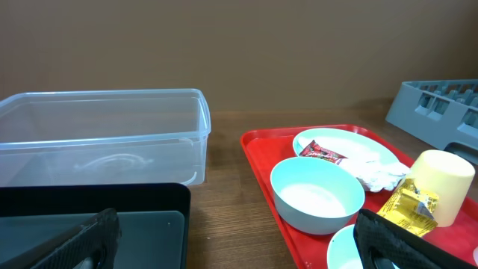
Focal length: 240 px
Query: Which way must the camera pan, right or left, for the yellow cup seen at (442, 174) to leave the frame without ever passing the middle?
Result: left
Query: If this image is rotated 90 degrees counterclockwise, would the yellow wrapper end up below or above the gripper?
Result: above
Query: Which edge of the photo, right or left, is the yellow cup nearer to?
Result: right
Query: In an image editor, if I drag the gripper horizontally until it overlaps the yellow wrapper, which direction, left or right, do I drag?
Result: right
